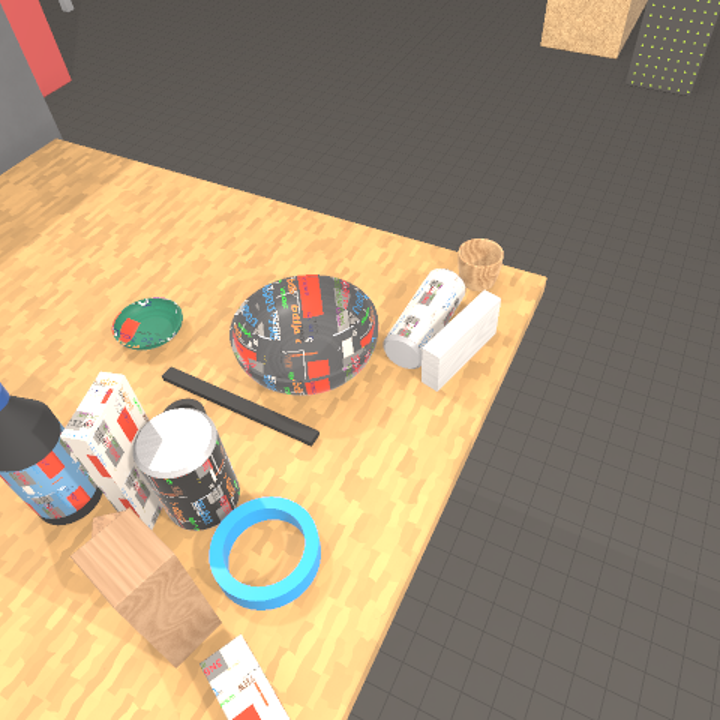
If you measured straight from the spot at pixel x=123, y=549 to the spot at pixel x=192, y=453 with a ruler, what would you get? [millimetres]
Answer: About 114 millimetres.
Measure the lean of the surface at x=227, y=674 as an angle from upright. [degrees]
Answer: About 90°.
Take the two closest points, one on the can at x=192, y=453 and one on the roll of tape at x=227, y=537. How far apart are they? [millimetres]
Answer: About 9 millimetres.
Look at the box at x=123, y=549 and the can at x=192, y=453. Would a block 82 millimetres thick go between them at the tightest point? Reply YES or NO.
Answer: NO.
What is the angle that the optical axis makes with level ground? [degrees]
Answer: About 49°.
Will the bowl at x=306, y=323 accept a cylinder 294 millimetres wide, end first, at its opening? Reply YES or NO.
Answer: NO.
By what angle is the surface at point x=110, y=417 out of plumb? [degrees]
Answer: About 0°.
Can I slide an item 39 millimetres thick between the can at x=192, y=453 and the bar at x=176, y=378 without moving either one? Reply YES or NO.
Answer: YES.
